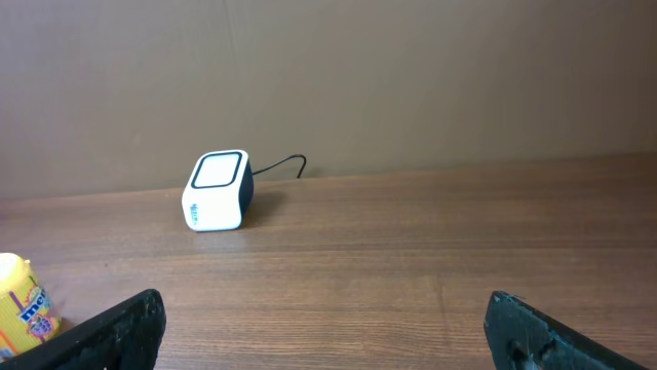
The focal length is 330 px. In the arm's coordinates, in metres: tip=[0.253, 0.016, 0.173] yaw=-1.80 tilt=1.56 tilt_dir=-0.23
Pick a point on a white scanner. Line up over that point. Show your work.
White scanner: pixel (215, 192)
Where the gripper would land: below the picture
Error right in the picture ~ -0.181 m
Error up in the picture ~ 0.365 m
Picture right, in the arm's axes = (cos(yaw), sin(yaw)) = (cos(-1.80), sin(-1.80)) = (-0.227, -0.974)
Picture up, in the arm's axes = (-sin(yaw), cos(yaw)) = (0.974, -0.227)
Move = error right * picture right + error up * picture up = -0.181 * (-0.227, -0.974) + 0.365 * (0.974, -0.227) = (0.397, 0.093) m
Goal = tip + move = (0.253, 0.016) + (0.397, 0.093) = (0.650, 0.109) m
Length of the move = sqrt(0.397**2 + 0.093**2) = 0.408 m
Already lined up (within 0.02 m)? 0.408 >= 0.02, so no
